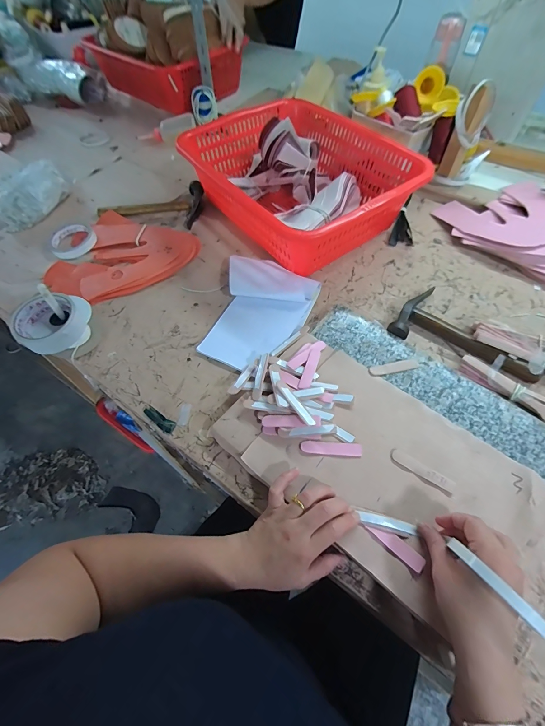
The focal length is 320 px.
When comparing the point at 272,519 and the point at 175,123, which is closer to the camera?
the point at 272,519

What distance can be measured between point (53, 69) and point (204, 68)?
1.614ft

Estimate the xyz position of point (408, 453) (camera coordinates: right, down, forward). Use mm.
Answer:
(175, 117, 411)

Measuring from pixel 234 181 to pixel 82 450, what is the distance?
1015 millimetres

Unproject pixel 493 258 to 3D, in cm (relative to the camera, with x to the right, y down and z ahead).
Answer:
(42.8, -20.2, 61.8)

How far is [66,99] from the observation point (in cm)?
99.3

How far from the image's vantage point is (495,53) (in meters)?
0.667

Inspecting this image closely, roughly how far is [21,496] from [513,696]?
4.243 feet

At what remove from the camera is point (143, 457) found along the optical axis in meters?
1.127

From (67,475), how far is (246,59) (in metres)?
1.525

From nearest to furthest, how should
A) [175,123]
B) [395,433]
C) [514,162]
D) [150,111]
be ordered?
[395,433] → [514,162] → [175,123] → [150,111]

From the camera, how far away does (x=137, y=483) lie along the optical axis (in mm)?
1089

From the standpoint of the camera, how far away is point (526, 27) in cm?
62.8

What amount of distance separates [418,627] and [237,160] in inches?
33.98

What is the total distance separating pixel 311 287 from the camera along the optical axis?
55.9 cm

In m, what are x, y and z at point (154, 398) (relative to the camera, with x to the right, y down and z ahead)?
(-0.176, 0.053, 0.478)

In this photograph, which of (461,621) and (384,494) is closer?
(461,621)

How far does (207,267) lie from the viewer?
24.45 inches

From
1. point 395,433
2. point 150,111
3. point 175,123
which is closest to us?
point 395,433

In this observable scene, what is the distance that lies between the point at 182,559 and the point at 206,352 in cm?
28.7

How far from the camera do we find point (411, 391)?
0.459 meters

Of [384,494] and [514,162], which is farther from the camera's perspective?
[514,162]

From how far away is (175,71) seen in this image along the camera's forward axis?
757 mm
